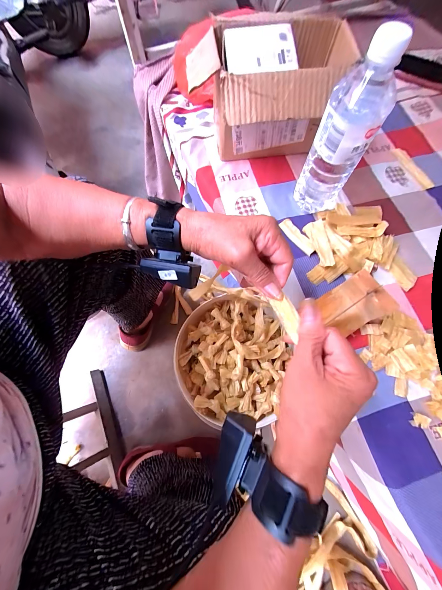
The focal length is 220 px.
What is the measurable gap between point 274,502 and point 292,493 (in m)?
0.015

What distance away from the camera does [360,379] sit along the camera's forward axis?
0.171m

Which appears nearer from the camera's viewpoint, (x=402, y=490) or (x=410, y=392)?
(x=402, y=490)

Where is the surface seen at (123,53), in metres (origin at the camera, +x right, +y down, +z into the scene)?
(-0.421, -1.042, 0.967)

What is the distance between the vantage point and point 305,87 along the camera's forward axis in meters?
0.314

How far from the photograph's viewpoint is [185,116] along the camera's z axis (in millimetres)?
474

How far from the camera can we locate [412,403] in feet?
0.946

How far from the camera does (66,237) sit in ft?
0.758

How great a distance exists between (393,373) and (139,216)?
369 mm

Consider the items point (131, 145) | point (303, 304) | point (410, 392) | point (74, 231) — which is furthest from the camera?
point (131, 145)

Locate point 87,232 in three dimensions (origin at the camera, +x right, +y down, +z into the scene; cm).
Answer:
(-13.8, -6.5, 23.1)

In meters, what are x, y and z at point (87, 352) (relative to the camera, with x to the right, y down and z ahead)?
(-0.397, 0.169, 0.665)

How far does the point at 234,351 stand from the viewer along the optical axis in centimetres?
41.8

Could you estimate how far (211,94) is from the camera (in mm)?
452

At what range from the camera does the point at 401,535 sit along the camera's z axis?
0.291 m

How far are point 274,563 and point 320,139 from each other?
42.6 centimetres

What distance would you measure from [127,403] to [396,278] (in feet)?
2.232

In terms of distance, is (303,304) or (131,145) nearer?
(303,304)

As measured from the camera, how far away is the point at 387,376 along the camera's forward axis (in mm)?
299

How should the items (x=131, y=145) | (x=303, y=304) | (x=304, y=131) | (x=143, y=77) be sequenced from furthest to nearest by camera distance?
1. (x=131, y=145)
2. (x=143, y=77)
3. (x=304, y=131)
4. (x=303, y=304)

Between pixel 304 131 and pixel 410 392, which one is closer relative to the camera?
pixel 410 392

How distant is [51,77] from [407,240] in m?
1.481

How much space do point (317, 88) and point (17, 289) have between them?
0.483 m
